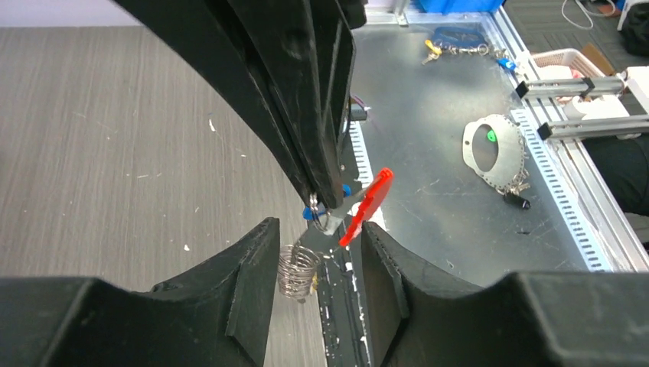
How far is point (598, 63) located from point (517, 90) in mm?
1125

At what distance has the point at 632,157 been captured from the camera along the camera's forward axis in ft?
2.272

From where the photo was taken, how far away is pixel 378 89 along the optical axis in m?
0.695

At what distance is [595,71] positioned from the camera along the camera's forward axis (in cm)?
143.5

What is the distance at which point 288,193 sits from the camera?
1.870ft

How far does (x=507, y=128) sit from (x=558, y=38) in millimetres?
2131

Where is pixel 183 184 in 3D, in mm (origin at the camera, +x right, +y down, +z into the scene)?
(-239, -2, 558)

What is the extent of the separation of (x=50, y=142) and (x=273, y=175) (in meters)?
0.392

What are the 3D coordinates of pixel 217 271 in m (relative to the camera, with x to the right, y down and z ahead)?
(-0.028, 0.022, 0.087)

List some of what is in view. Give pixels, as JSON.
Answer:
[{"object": "red tag", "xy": [367, 205]}, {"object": "blue tag", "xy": [345, 191]}]

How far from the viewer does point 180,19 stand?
0.089m

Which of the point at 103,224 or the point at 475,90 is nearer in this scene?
the point at 103,224

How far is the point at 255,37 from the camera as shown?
95 millimetres

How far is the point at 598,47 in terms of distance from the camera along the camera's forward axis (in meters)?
2.201

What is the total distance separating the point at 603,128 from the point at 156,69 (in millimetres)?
930

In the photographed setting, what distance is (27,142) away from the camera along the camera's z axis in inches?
22.26

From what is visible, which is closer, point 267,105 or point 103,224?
point 267,105
